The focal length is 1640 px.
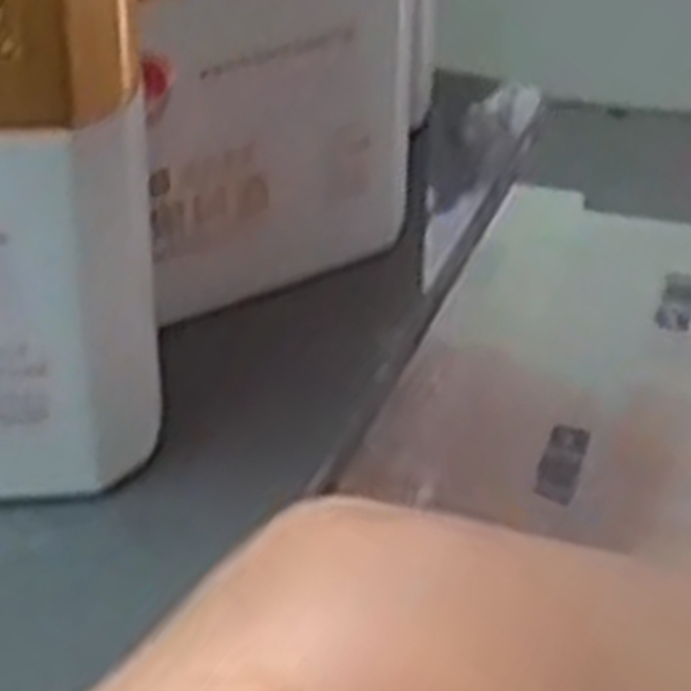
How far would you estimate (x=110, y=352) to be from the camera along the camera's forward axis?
0.344 metres

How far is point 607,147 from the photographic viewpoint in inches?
28.62

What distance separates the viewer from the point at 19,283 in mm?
320

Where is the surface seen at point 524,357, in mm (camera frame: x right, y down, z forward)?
(64, 4, 595)

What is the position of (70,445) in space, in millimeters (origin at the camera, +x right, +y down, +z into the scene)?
(-58, 21, 346)

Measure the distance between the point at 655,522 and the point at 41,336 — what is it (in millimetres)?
275

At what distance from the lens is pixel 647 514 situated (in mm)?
547

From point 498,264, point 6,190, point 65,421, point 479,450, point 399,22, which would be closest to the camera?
point 6,190

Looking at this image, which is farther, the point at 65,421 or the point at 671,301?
the point at 671,301

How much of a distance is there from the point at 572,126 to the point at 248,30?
390 mm

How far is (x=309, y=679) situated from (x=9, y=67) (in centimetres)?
20.0

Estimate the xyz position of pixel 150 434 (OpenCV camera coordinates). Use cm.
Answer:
(-4.4, 2.0, 36.7)

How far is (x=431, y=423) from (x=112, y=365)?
23.2 centimetres

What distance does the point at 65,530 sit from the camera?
34.9 centimetres

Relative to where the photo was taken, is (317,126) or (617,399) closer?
(317,126)

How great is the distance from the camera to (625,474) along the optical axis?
562mm

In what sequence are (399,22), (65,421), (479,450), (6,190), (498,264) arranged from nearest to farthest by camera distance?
(6,190), (65,421), (399,22), (479,450), (498,264)

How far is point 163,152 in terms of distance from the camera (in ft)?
1.239

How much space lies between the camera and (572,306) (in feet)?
2.042

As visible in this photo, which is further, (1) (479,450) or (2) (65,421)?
(1) (479,450)

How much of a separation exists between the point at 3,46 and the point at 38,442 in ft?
0.306

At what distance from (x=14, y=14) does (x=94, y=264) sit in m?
0.059

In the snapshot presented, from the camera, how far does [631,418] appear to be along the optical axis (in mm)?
583
